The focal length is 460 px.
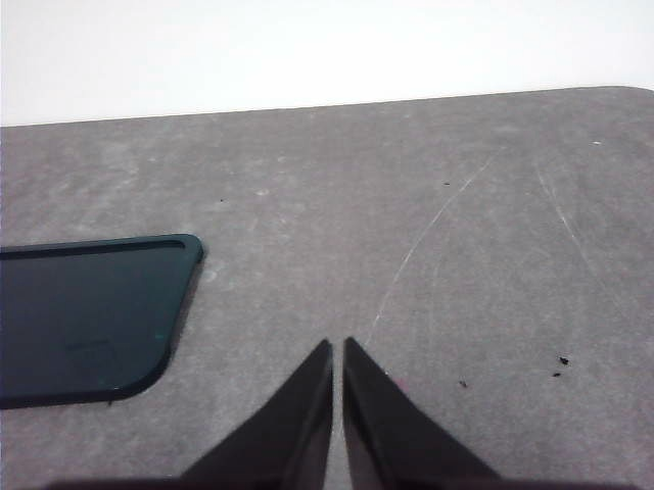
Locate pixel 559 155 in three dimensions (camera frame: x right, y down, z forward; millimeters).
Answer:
(242, -95, 500)

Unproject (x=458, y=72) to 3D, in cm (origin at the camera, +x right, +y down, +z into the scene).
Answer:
(17.8, -24.8, 66.9)

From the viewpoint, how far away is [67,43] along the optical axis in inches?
24.37

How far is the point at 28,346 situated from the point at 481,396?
274 mm

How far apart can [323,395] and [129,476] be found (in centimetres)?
17.4

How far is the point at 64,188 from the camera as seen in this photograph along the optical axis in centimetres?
48.9

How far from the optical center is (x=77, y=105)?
66.4 centimetres

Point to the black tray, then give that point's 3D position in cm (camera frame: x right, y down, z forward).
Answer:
[87, 315], at (-16.7, 4.9, 31.2)

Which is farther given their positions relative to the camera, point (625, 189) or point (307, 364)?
point (625, 189)

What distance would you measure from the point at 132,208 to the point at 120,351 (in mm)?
201

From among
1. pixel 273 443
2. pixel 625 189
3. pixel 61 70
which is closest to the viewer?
pixel 273 443

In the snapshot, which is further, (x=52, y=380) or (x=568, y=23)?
(x=568, y=23)

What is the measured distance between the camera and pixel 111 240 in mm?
387

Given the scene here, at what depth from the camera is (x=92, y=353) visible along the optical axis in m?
0.282

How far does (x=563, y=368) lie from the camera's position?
260 mm

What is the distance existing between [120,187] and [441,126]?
1.279ft

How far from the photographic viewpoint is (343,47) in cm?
64.2

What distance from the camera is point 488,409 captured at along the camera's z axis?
0.239 metres
